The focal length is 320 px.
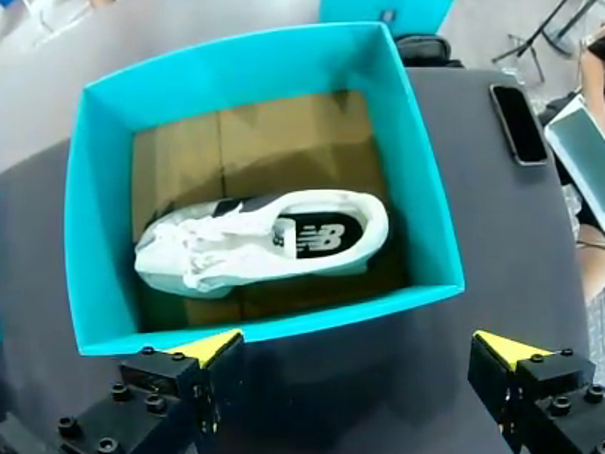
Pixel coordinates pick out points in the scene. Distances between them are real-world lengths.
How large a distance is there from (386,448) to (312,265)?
28.4 centimetres

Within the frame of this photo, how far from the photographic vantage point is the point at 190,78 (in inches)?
13.37

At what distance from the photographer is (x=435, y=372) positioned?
0.353 m

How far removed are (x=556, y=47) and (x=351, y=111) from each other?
221.9 cm

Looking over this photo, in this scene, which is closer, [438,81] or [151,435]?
[151,435]

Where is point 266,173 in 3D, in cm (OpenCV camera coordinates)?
(-4.8, -6.8, 40.5)

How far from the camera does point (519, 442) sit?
0.056 metres

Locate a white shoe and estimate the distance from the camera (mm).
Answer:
(263, 241), 288 mm

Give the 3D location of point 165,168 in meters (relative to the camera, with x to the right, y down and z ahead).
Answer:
(-0.196, -0.080, 0.409)

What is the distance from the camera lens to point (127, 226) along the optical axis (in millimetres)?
386

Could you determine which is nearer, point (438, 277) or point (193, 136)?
point (438, 277)

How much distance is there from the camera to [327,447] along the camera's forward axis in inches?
13.38

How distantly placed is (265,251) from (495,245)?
31.7 centimetres

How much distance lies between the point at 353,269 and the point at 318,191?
10.3 cm

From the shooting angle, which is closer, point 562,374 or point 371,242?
point 562,374

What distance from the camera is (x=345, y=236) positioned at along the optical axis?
340 mm

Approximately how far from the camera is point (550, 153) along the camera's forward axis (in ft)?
1.321

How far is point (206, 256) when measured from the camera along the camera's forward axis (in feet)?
0.977
